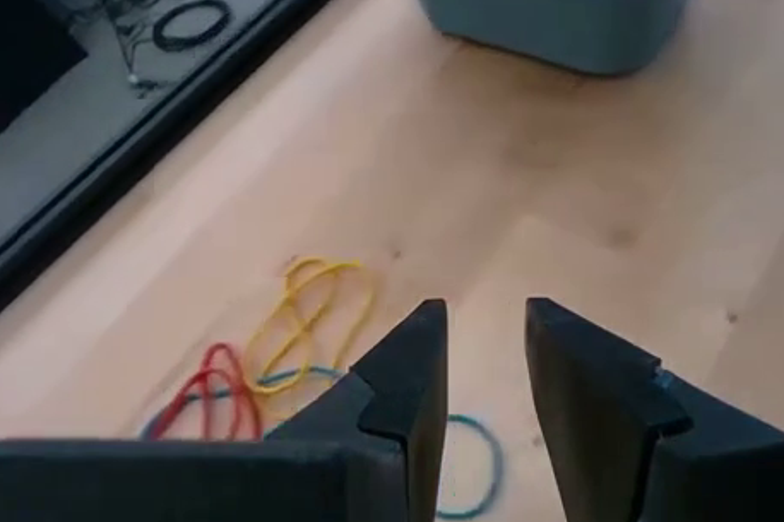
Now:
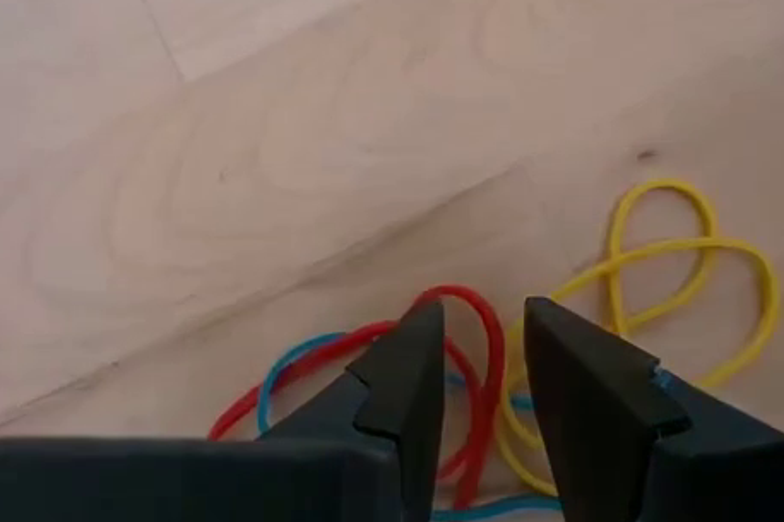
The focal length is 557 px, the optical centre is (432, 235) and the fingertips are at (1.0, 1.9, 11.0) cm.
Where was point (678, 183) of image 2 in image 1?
[312, 253]
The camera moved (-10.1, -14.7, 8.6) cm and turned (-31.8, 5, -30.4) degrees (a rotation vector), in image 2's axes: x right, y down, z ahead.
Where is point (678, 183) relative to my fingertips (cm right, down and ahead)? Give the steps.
In image 1: (312, 253)
Lens distortion: small
Without the rotation = (312, 253) rotated by (31.8, -5, 30.4) degrees = (336, -172)
Disparity in y = -172 - 183 = -355 px
Pixels from centre = -172 - 235 = -407 px
Depth = (focal length * move down - pixels from centre * move ahead) / disparity = (557 * (-14.7) - (-407) * 8.6) / (-355) = (-8187.9 - (-3500.2)) / (-355) = -4687.7 / (-355) = 13.2 cm
Right of the camera = (x - centre x) * depth / focal length = (678 - 432) * 13.2 / 557 = 5.8 cm
Down from the camera = (y - centre y) * depth / focal length = (183 - 235) * 13.2 / 557 = -1.2 cm
Offset = (right, down, depth) - fingertips = (5.8, -1.2, 13.2) - (1.0, 1.9, 11.0) = (4.8, -3.1, 2.2) cm
Between the fingers? no
